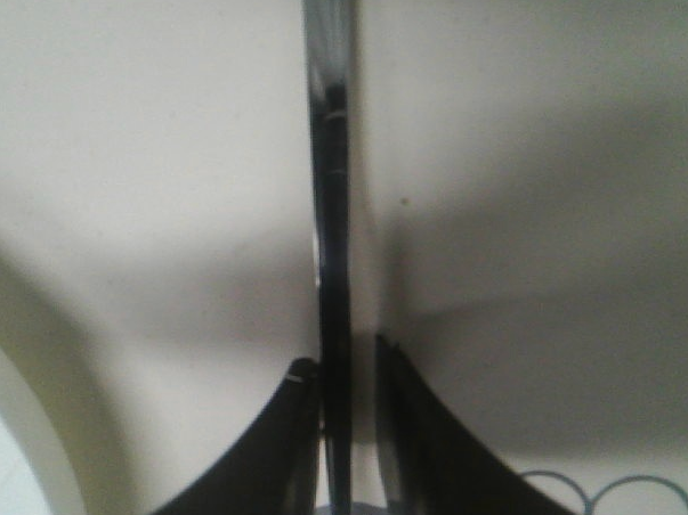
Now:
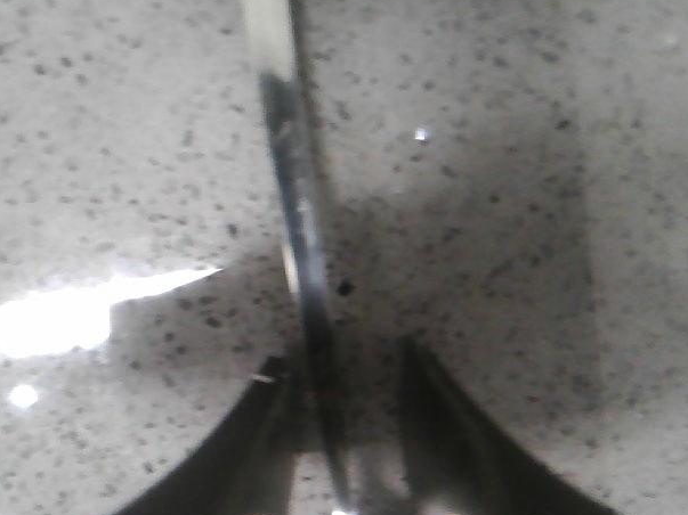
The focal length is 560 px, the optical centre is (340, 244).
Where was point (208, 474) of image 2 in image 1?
on the gripper
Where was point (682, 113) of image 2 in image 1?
out of view
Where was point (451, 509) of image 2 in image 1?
on the gripper
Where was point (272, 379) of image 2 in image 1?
on the gripper
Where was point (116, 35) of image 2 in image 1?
out of view
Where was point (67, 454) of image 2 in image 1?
out of view
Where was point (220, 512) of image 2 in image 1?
on the gripper
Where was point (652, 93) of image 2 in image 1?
out of view
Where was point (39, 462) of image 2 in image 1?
out of view
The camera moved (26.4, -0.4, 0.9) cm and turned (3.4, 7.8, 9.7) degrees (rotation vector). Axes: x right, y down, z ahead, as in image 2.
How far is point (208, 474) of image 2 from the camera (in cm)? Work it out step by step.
Match in image 1: it moves with the camera, so can't triangulate
Depth by eye ≈ 7.3 cm
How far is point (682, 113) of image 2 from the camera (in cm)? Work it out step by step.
Match in image 1: out of view, so can't triangulate
Depth by eye ≈ 11.5 cm
